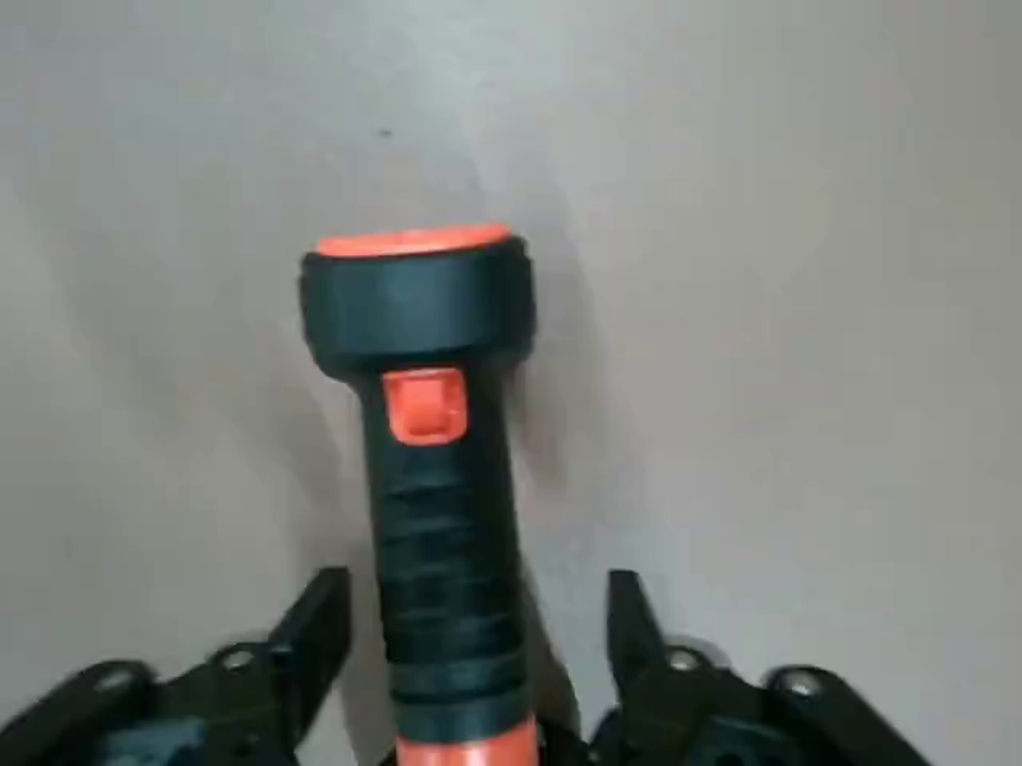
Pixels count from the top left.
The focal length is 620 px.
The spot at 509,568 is 5.9 cm above the work surface.
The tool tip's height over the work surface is 3.5 cm.
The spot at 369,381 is 5.8 cm above the work surface.
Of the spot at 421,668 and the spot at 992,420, the spot at 421,668 is higher.
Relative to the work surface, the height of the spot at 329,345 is 6.0 cm.
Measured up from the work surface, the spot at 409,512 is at 6.4 cm.
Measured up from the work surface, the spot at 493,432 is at 5.6 cm.
